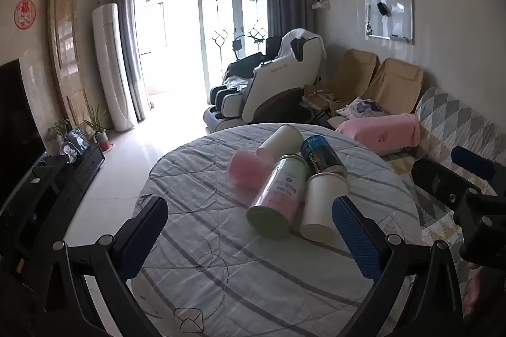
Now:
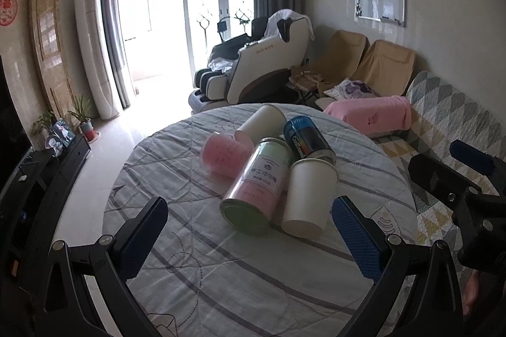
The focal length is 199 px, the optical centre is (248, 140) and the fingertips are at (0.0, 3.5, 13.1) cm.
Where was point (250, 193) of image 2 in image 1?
[275, 201]
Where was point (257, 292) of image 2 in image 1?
[278, 287]
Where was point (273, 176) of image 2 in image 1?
[293, 187]
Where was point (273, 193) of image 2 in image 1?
[294, 202]
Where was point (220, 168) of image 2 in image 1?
[245, 181]
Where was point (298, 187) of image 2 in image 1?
[315, 198]
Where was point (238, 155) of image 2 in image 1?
[261, 169]
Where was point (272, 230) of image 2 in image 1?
[291, 235]
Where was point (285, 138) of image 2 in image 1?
[302, 155]
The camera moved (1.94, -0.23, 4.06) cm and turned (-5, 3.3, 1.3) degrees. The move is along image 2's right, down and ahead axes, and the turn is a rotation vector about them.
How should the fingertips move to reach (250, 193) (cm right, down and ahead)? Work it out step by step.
In image 1: (275, 201)
Lens distortion: too large to triangulate
Depth by eye ≈ 21.9 cm
Right of the camera ≈ 0.2 cm
Down from the camera ≈ 6.0 cm
From the fingertips = (right, down, depth) - fingertips = (0.2, 6.0, 21.9) - (0.0, 3.5, 13.1) = (0.2, 2.5, 8.8) cm
Between the fingers? no
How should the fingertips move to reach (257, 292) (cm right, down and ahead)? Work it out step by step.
In image 1: (278, 287)
Lens distortion: large, but it mostly cancels out here
Corrected for the turn = (278, 287) rotated by (5, -3.3, -1.3) degrees = (268, 260)
Parallax in y = 260 - 292 = -32 px
Pixels from centre = 260 - 140 = 120 px
Depth = (focal length · move down - pixels from centre · move ahead) / parallax = (199 · (-0.23) - 120 · 4.06) / (-32) = (-45.77 - 487.2) / (-32) = -532.97 / (-32) = 16.7 cm
Right of the camera ≈ 1.0 cm
Down from the camera ≈ 16.3 cm
From the fingertips = (right, down, depth) - fingertips = (1.0, 16.3, 16.7) - (0.0, 3.5, 13.1) = (1.0, 12.8, 3.6) cm
Between the fingers? no
